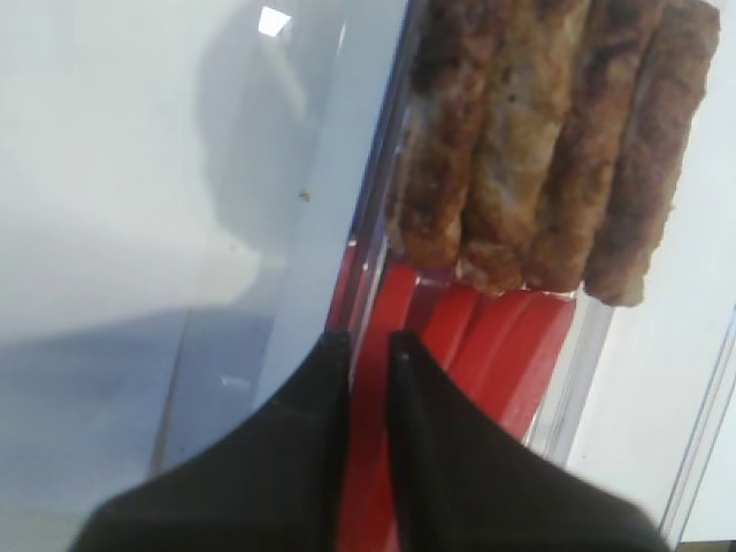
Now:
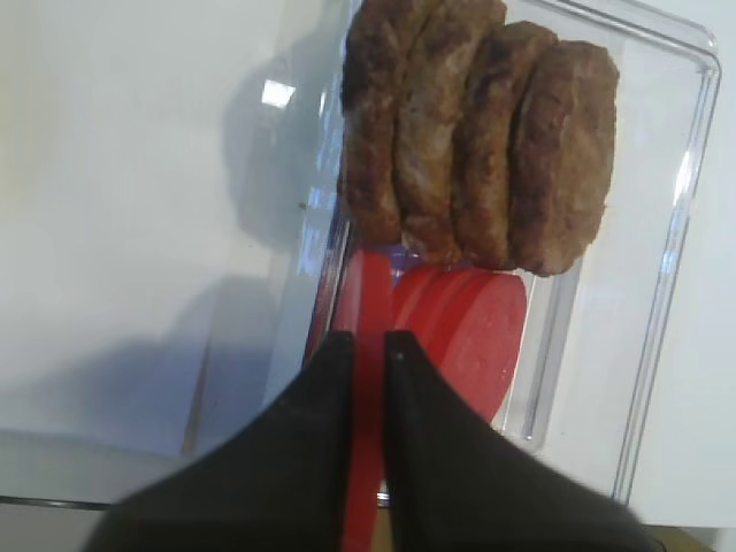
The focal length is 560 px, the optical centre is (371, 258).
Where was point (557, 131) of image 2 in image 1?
[681, 131]
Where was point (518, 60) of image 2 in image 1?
[647, 26]
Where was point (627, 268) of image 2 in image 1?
[671, 273]
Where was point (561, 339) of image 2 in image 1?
[594, 355]
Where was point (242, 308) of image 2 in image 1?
[220, 330]
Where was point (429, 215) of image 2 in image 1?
[505, 244]
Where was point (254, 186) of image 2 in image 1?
[240, 169]
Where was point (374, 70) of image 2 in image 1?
[474, 37]
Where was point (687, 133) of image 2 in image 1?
out of view
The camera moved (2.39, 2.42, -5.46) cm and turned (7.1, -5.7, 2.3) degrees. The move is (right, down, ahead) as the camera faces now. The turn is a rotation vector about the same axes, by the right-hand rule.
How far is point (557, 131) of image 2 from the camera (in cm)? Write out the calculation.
Same point in image 1: (681, 131)
Lens distortion: small
With the camera's turn undone = (681, 131) rotated by (-7.1, 5.7, -2.3) degrees = (746, 183)
Disparity in x = 746 − 557 = 189 px
Pixels from centre = 746 − 371 = 375 px
Depth = (focal length × move right − pixels from centre × move ahead) ÷ disparity = (560 × 2.39 − 375 × (-5.46)) ÷ 189 = (1338.4 − (-2047.5)) ÷ 189 = 3385.9 ÷ 189 = 17.9 cm
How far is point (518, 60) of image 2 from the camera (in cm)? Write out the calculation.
Same point in image 1: (647, 26)
Lens distortion: small
With the camera's turn undone = (647, 26) rotated by (-7.1, 5.7, -2.3) degrees = (697, 82)
Disparity in x = 697 − 518 = 179 px
Pixels from centre = 697 − 371 = 326 px
Depth = (focal length × move right − pixels from centre × move ahead) ÷ disparity = (560 × 2.39 − 326 × (-5.46)) ÷ 179 = (1338.4 − (-1779.96)) ÷ 179 = 3118.36 ÷ 179 = 17.4 cm
